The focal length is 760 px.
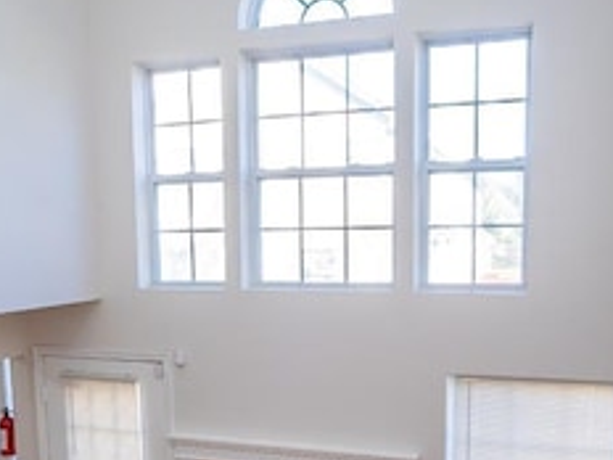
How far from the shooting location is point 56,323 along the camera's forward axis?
5.51m

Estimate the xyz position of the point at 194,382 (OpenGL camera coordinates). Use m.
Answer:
(-0.77, -1.05, -5.11)

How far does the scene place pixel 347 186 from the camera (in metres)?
5.01

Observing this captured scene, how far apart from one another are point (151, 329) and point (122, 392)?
1.84 feet

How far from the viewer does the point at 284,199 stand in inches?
204

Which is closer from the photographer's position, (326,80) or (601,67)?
(601,67)

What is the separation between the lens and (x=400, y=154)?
4.75 meters

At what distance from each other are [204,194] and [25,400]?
2.13 meters

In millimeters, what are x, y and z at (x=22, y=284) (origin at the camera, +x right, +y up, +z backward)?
(-1763, -355, -4714)

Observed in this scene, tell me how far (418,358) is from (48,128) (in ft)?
9.11

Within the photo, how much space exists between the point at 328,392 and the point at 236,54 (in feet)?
7.36

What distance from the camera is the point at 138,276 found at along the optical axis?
531 centimetres

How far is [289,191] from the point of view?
17.0 feet

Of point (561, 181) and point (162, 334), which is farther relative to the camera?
point (162, 334)

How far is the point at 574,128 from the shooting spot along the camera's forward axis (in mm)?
4341

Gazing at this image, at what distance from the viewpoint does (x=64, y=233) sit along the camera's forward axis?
5.10 metres

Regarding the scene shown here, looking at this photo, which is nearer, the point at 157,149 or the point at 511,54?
the point at 511,54

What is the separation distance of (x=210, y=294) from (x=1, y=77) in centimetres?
179

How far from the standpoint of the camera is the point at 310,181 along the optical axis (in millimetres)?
5105

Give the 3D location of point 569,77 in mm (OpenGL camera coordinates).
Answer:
(1428, 792, -4364)

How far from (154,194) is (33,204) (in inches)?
36.0
